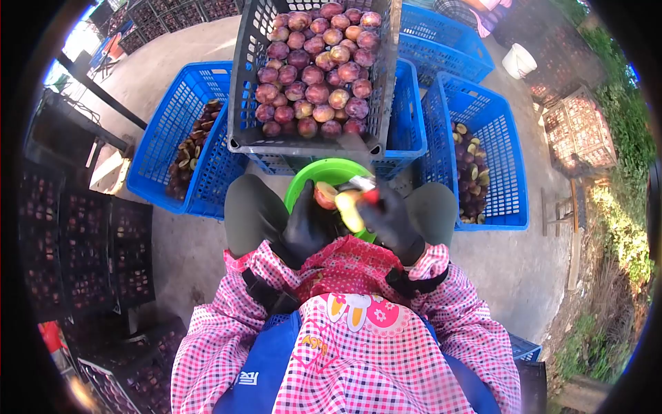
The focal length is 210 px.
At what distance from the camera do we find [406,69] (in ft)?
1.89

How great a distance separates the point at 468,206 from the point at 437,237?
1.566ft

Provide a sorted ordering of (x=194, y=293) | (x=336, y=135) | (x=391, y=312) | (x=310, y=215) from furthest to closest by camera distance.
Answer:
(x=194, y=293) > (x=336, y=135) > (x=310, y=215) > (x=391, y=312)

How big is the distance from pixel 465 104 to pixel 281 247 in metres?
0.88

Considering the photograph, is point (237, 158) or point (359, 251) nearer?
point (359, 251)

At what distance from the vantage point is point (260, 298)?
322mm

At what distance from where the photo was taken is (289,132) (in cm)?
56.6

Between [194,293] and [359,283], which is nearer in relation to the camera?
[359,283]

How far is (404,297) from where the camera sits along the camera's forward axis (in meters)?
0.39

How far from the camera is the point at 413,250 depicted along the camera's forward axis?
0.31 m

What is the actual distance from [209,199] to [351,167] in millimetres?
476

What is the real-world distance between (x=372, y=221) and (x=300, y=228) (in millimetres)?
135

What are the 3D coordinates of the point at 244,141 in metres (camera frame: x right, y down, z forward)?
(-0.221, -0.164, 0.430)

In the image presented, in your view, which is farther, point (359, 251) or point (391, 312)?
point (359, 251)

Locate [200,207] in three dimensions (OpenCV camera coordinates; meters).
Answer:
(-0.444, -0.016, 0.565)

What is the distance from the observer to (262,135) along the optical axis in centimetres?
54.3

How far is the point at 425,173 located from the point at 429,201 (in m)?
0.35

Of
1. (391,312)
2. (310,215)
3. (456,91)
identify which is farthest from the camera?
(456,91)

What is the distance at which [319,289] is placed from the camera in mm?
352

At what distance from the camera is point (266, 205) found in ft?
1.54

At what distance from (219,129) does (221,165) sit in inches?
5.41

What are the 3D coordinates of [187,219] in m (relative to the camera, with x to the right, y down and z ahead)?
(-0.679, 0.032, 0.761)

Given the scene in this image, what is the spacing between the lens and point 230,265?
408mm
